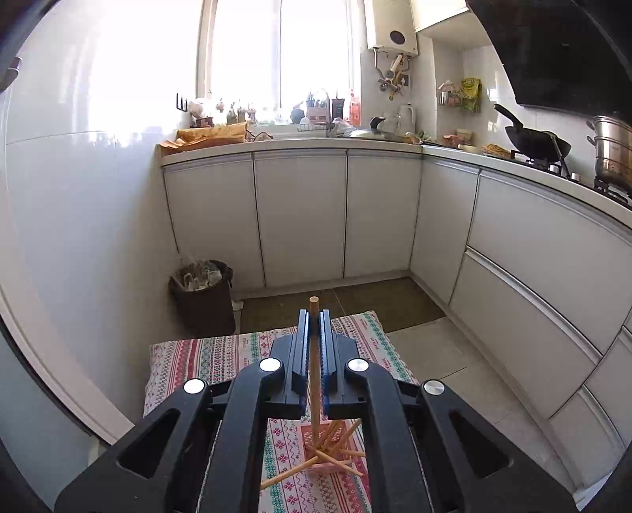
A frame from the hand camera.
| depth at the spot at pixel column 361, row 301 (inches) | 47.9 |
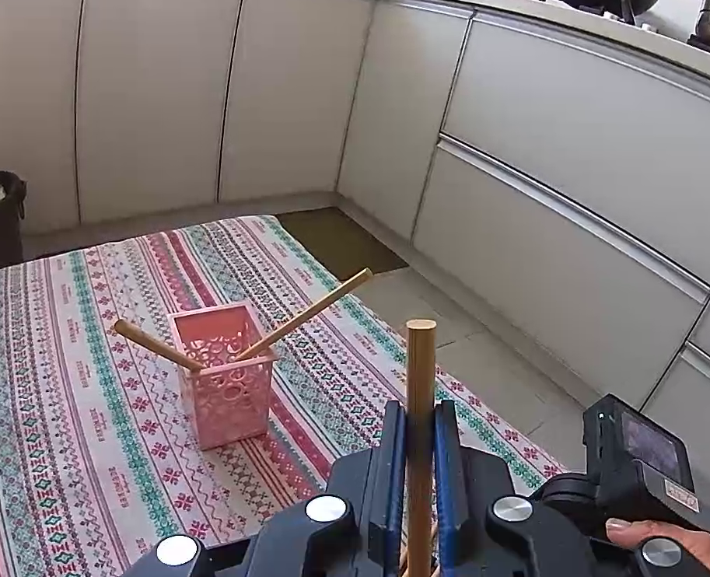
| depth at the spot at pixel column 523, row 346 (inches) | 41.6 |
